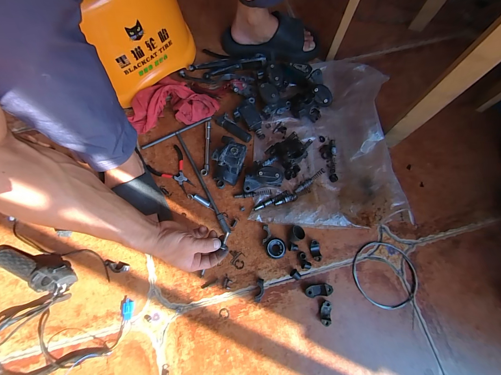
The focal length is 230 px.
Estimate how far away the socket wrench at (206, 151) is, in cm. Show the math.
Edges: (210, 120), (204, 176)
Real span parallel to the image plane: about 13.3 cm
Apparent span = sqrt((210 - 204)^2 + (176 - 120)^2) = 56 px
Distance from the camera = focal length * real span / apparent span = 230 * 13.3 / 56 = 54.6 cm
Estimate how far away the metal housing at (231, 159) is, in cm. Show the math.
Edges: (237, 142), (217, 187)
Real span parallel to the image plane: about 10.8 cm
Apparent span = sqrt((237 - 217)^2 + (187 - 142)^2) = 49 px
Distance from the camera = focal length * real span / apparent span = 230 * 10.8 / 49 = 50.7 cm
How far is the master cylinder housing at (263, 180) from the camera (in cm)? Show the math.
Edges: (243, 182), (283, 175)
Real span parallel to the image plane: about 8.8 cm
Apparent span = sqrt((283 - 243)^2 + (182 - 175)^2) = 41 px
Distance from the camera = focal length * real span / apparent span = 230 * 8.8 / 41 = 49.4 cm
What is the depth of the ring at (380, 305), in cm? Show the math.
Edges: (384, 242), (384, 310)
Real span parallel to the image plane: about 13.9 cm
Apparent span = 310 - 242 = 68 px
Distance from the camera = focal length * real span / apparent span = 230 * 13.9 / 68 = 47.0 cm
